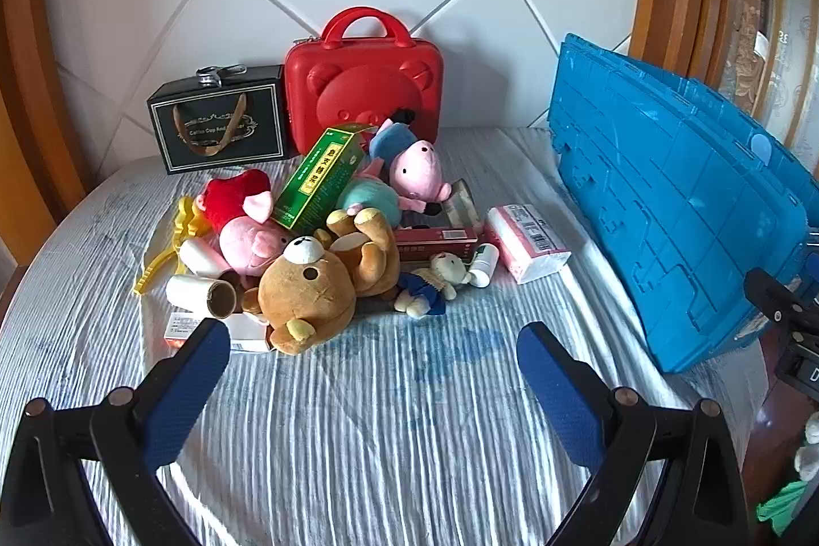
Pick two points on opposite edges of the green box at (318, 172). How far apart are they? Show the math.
Real size ≈ 7.4 cm
Opposite edges: (302, 161), (344, 189)
Apparent size = √((344 − 302)² + (189 − 161)²) = 50 px
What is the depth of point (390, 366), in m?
0.36
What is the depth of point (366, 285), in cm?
39.0
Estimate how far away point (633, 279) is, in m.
0.40
